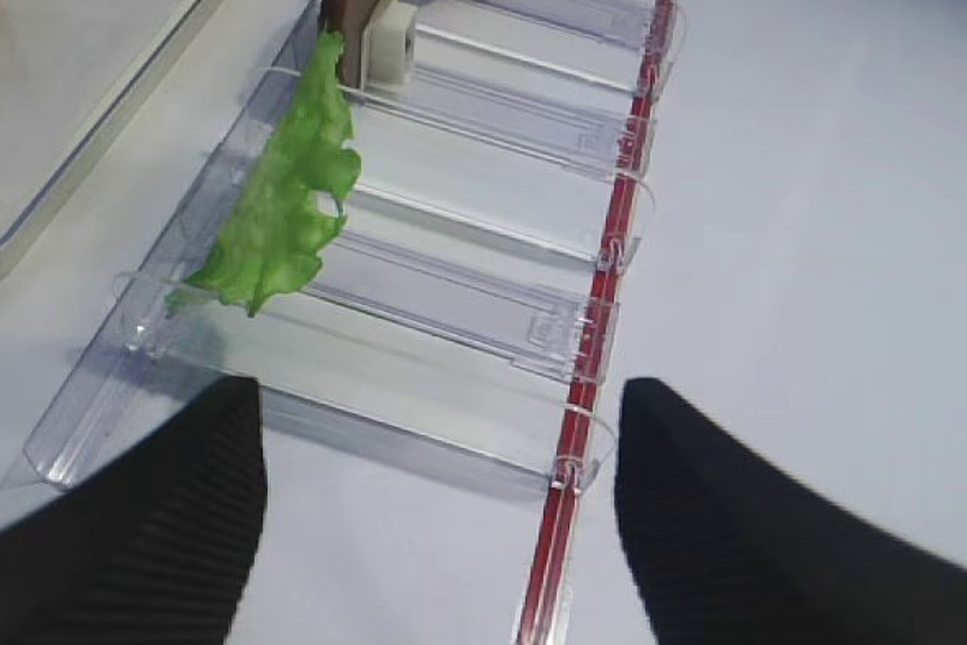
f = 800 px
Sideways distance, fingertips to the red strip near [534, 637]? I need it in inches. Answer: Measured sideways from the fingers, the position of the red strip near [534, 637] is 1.2 in right.
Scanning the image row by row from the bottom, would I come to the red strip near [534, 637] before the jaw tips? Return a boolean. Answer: True.
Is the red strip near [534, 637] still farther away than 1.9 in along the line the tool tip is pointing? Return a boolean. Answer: True
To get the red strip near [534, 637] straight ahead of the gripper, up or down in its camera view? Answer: In image space, the end effector points at the red strip near [534, 637] after moving down.
